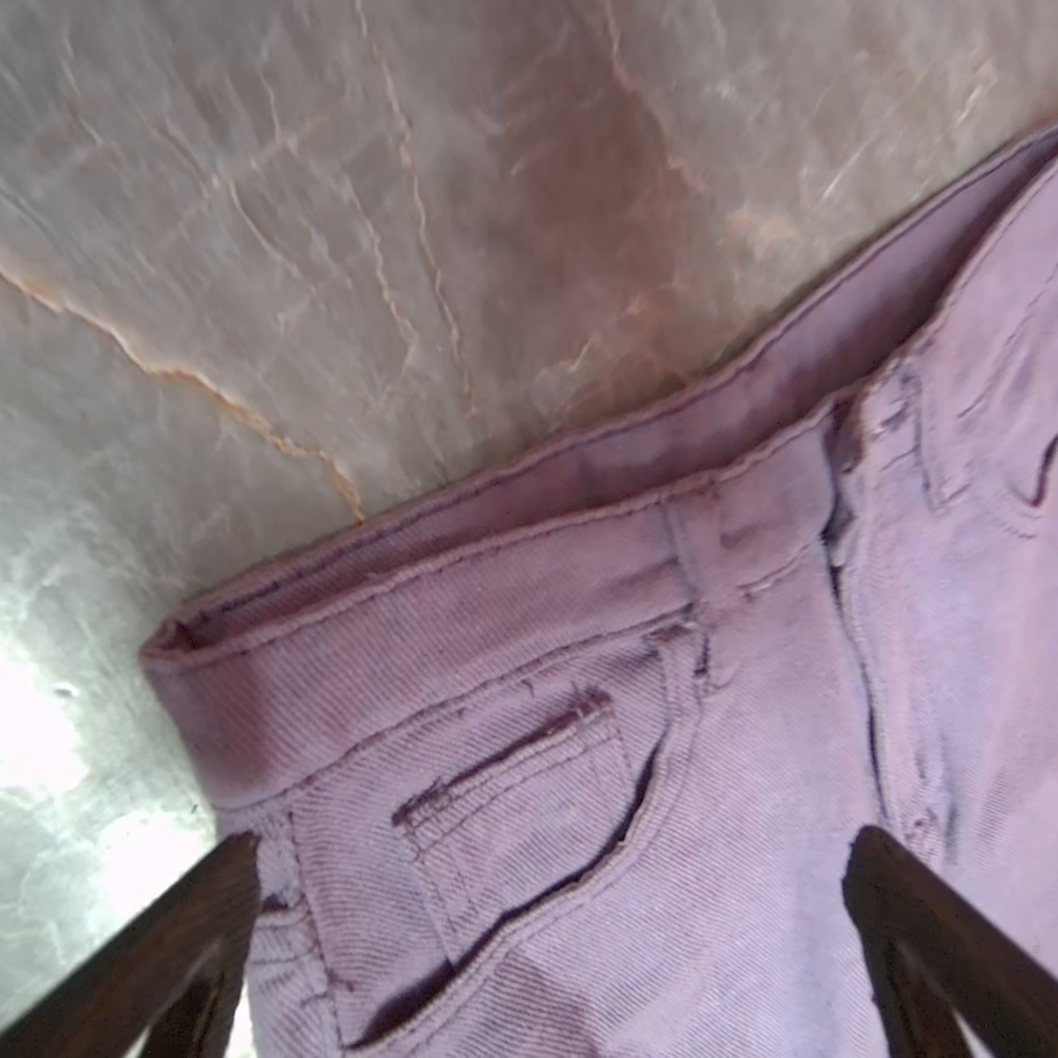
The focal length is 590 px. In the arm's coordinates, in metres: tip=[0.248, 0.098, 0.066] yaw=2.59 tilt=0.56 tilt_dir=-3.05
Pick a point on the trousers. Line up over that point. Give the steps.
Trousers: at (556, 721)
Going straight down, the gripper lands at: (466, 734)
Error right in the image ≈ 0.024 m
Error up in the image ≈ -0.002 m
Image right, in the arm's axes = (cos(yaw), sin(yaw)) = (cos(2.59), sin(2.59)) = (-0.852, 0.524)
Image up, in the arm's axes = (-sin(yaw), cos(yaw)) = (-0.524, -0.852)
Move = error right * image right + error up * image up = 0.024 * (-0.852, 0.524) + (-0.002) * (-0.524, -0.852) = (-0.019, 0.014) m
Goal = tip + move = (0.248, 0.098) + (-0.019, 0.014) = (0.229, 0.112) m
Length of the move = sqrt((-0.019)^2 + 0.014^2) = 0.024 m
Lined up before moving (within 0.02 m)? 0.024 >= 0.02, so no
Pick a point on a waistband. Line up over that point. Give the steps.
Waistband: at (551, 553)
Going straight down, the gripper lands at: (466, 734)
Error right in the image ≈ 0.021 m
Error up in the image ≈ 0.038 m
Image right, in the arm's axes = (cos(yaw), sin(yaw)) = (cos(2.59), sin(2.59)) = (-0.852, 0.524)
Image up, in the arm's axes = (-sin(yaw), cos(yaw)) = (-0.524, -0.852)
Move = error right * image right + error up * image up = 0.021 * (-0.852, 0.524) + 0.038 * (-0.524, -0.852) = (-0.038, -0.021) m
Goal = tip + move = (0.248, 0.098) + (-0.038, -0.021) = (0.210, 0.077) m
Length of the move = sqrt((-0.038)^2 + (-0.021)^2) = 0.043 m
Lined up before moving (within 0.02 m)? 0.043 >= 0.02, so no
